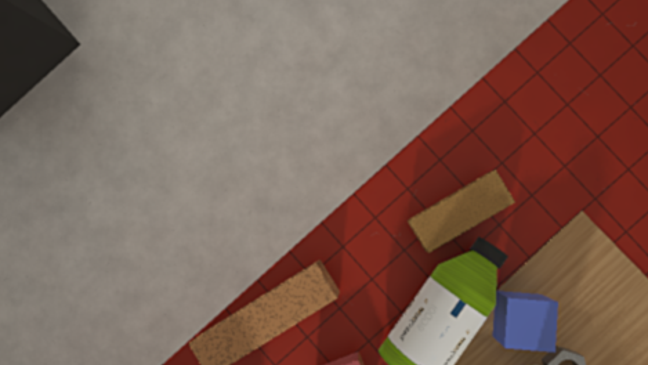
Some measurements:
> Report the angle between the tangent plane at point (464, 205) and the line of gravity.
around 90°
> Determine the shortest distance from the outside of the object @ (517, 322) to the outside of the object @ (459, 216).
around 6.4cm
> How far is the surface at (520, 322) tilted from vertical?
around 90°
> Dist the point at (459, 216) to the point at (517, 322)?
around 10.1cm
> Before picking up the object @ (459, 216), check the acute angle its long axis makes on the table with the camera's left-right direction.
around 30°
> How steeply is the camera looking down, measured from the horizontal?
around 84°
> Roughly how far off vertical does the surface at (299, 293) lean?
around 90°
